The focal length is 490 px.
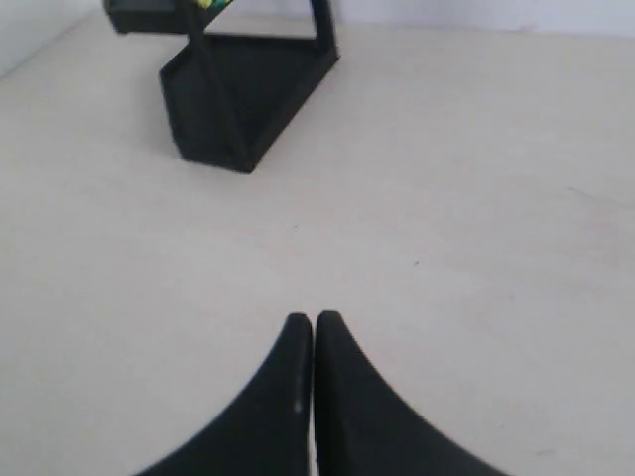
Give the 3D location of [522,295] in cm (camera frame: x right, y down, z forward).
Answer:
(15.3, 5.7, 36.6)

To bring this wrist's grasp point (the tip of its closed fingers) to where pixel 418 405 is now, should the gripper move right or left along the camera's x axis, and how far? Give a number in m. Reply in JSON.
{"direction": "right", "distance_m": 0.068}

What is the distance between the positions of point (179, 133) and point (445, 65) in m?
0.33

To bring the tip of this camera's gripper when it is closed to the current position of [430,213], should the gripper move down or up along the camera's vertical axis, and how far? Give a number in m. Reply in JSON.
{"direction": "up", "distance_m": 0.036}

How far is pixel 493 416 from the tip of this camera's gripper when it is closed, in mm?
242

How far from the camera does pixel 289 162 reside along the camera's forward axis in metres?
0.54

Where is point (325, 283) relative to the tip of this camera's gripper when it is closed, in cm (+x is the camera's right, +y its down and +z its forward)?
(0.9, 2.3, 29.3)

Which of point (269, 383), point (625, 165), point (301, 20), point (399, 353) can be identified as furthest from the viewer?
point (301, 20)

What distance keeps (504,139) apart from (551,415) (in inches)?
10.65

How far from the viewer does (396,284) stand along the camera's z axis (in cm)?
39.6

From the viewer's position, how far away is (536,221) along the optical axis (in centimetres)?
40.8

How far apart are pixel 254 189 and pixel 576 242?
303 mm

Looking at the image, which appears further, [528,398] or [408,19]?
[408,19]

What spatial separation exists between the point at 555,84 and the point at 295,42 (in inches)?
13.39

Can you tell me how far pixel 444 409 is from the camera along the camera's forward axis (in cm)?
32.2

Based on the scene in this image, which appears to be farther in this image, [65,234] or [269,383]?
[65,234]

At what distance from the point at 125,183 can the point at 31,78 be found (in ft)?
1.41

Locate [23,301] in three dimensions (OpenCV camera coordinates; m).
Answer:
(-0.285, 0.082, 0.481)

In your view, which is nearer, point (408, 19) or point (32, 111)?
point (408, 19)

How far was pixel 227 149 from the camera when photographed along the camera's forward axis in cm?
54.3

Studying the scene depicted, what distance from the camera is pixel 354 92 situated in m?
0.60

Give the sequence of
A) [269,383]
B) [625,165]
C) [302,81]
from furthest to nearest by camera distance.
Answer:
[302,81], [625,165], [269,383]

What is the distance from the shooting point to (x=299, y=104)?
59.8cm

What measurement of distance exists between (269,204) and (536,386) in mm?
287

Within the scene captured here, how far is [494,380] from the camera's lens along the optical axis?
328 mm

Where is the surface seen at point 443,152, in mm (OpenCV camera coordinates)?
(127, -66, 492)

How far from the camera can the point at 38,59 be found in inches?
35.44
